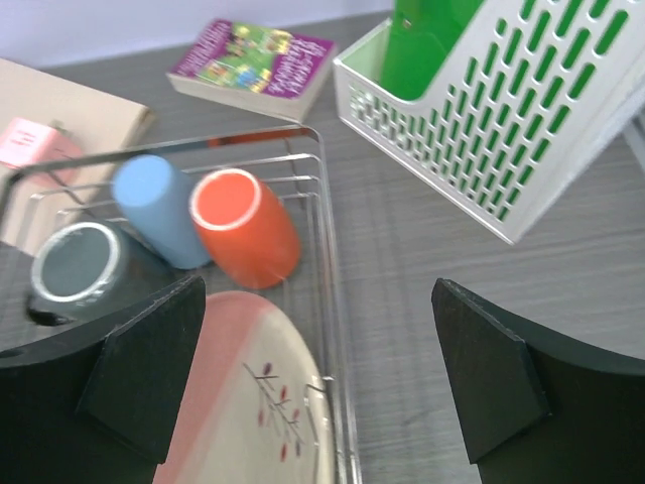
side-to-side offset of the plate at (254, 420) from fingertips Maybe 4.3 cm left.
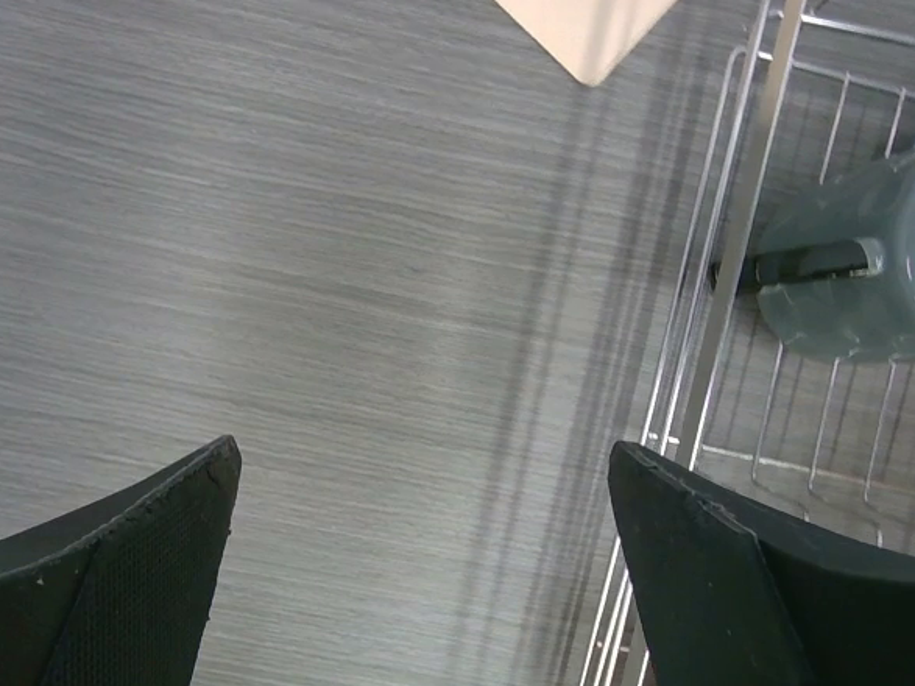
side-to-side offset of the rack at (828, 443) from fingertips Maybe 21.1 cm right.
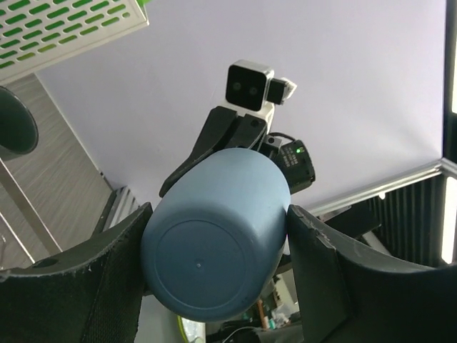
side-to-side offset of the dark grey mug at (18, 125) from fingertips Maybe 27.0 cm left.
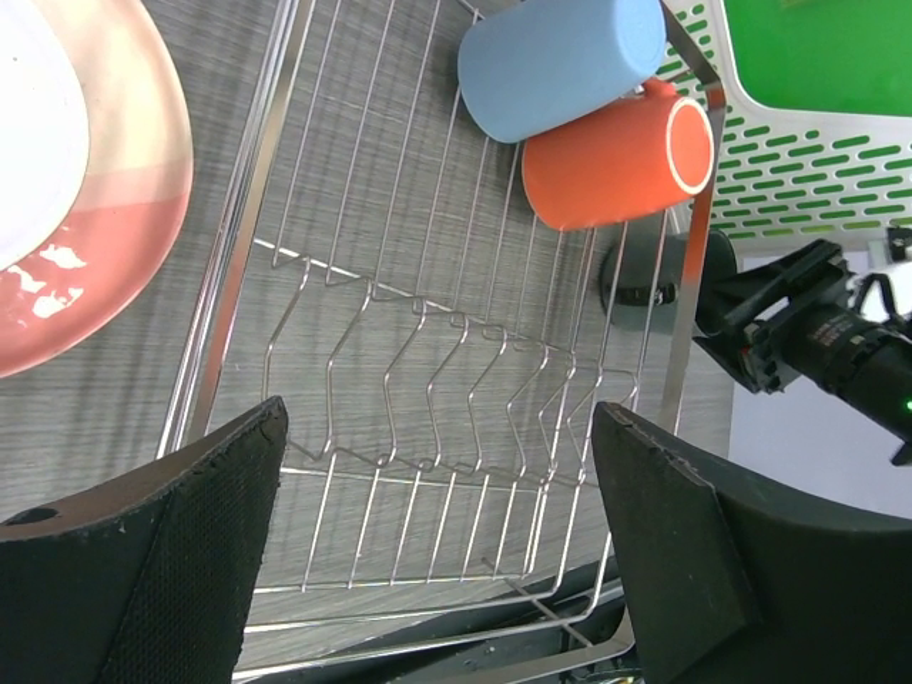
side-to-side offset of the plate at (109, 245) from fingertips Maybe 14.9 cm left.
